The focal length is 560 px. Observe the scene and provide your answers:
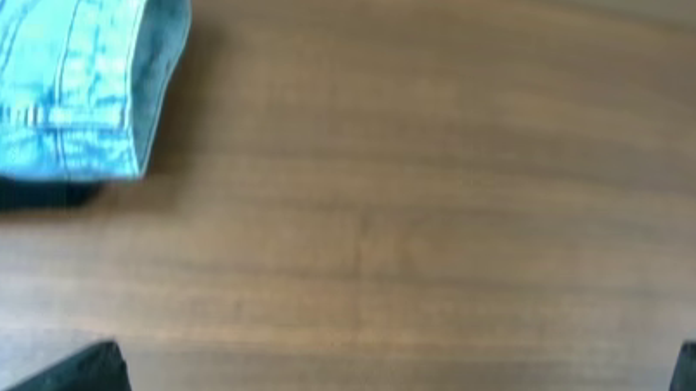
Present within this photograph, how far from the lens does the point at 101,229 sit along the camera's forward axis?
0.372m

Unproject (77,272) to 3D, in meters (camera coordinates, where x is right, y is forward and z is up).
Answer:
(-0.161, 0.356, -0.046)

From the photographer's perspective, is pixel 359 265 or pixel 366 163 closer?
pixel 359 265

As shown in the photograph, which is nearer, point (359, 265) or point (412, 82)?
point (359, 265)

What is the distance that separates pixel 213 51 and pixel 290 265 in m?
0.197

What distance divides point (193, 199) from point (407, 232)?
0.150m

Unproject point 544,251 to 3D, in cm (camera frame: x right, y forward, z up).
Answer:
(15.1, 41.9, -4.3)

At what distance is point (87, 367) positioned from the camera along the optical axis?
89 mm

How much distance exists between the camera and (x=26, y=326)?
336 mm

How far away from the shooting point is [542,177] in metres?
0.456

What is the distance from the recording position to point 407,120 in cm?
46.2

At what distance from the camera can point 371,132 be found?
44.9 cm

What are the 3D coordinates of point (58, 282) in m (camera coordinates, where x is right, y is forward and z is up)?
(-0.170, 0.351, -0.051)

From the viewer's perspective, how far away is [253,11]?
1.620 ft

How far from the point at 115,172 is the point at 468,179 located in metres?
0.253

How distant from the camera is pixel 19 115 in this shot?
1.070 ft

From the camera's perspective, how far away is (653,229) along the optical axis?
0.448 meters

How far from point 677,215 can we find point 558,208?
117 millimetres

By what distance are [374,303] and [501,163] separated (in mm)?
166

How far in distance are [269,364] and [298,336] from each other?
24mm

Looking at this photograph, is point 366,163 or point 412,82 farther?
point 412,82

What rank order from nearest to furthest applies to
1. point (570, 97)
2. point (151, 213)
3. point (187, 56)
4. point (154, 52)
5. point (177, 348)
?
point (177, 348) → point (151, 213) → point (154, 52) → point (187, 56) → point (570, 97)

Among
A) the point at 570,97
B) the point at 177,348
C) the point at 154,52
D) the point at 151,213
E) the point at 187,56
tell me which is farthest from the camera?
the point at 570,97
